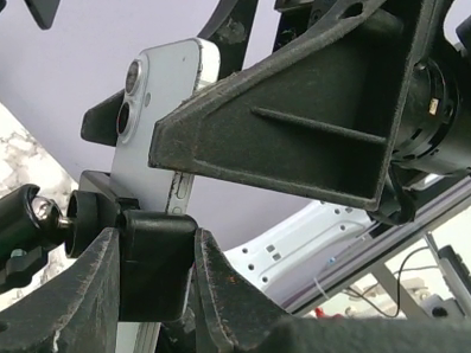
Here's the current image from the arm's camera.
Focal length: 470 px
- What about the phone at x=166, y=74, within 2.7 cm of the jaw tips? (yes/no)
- no
